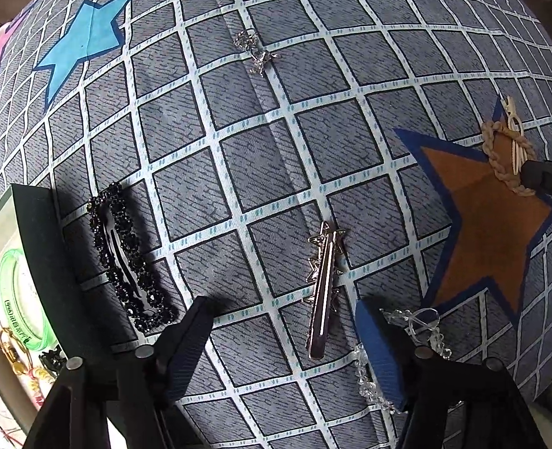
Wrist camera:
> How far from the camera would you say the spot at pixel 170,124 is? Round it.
5 in.
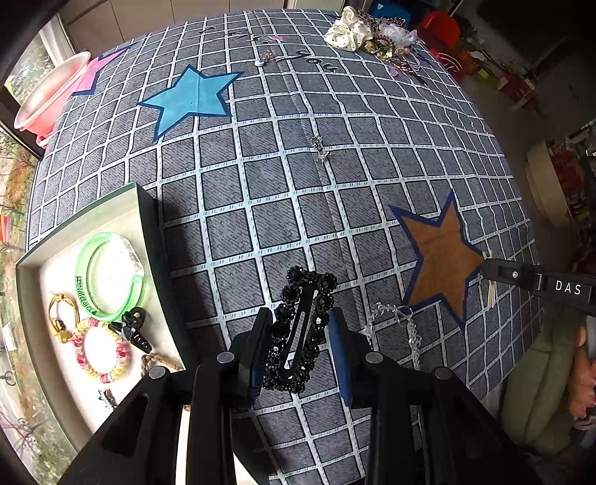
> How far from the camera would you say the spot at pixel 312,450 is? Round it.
6 in.
